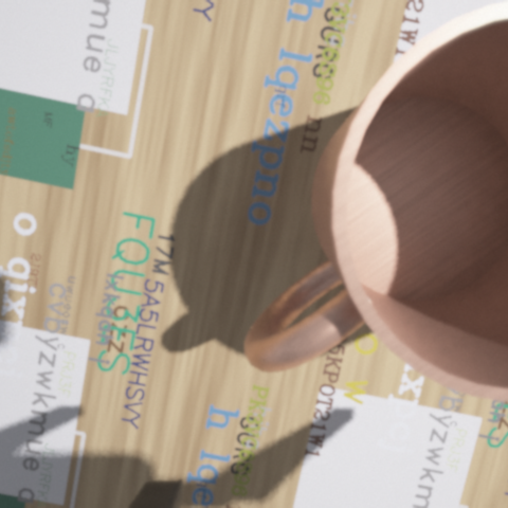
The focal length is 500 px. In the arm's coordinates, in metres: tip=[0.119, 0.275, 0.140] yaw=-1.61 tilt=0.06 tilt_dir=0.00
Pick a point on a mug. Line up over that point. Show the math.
Mug: at (479, 210)
Spot straight below the gripper: (349, 348)
Gap right in the image ≈ 0.050 m
Gap up in the image ≈ 0.059 m
Image right, in the arm's axes = (cos(yaw), sin(yaw)) = (cos(-1.61), sin(-1.61)) = (-0.039, -0.999)
Image up, in the arm's axes = (-sin(yaw), cos(yaw)) = (0.999, -0.039)
Move = gap right × image right + gap up × image up = 0.050 × (-0.039, -0.999) + 0.059 × (0.999, -0.039) = (0.057, -0.052) m
New position = tip + move = (0.119, 0.275) + (0.057, -0.052) = (0.176, 0.223) m
Distance to move = √(0.057² + (-0.052)²) = 0.077 m
Lined up to begin with (within 0.02 m)? 0.077 ≥ 0.02, so no
